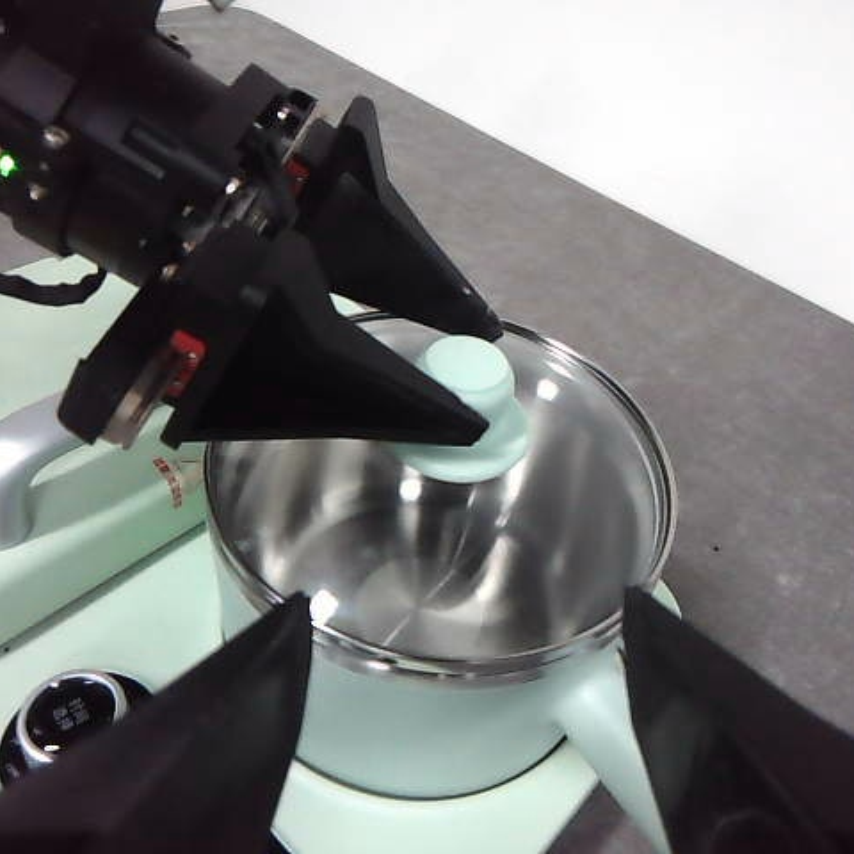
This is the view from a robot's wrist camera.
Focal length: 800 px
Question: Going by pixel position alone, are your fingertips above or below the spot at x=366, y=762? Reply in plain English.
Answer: The fingertips appear above the spot at x=366, y=762 in the shot.

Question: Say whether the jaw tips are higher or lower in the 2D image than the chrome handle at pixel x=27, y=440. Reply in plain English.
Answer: In the 2D image, the jaw tips appear lower than the chrome handle at pixel x=27, y=440.

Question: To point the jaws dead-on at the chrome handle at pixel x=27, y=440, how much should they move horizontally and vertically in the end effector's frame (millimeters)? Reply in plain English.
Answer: Move the gripper 150 millimeters to the left and 33 millimeters down.

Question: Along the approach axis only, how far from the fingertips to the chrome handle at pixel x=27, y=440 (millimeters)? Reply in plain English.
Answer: Approximately 151 millimeters.

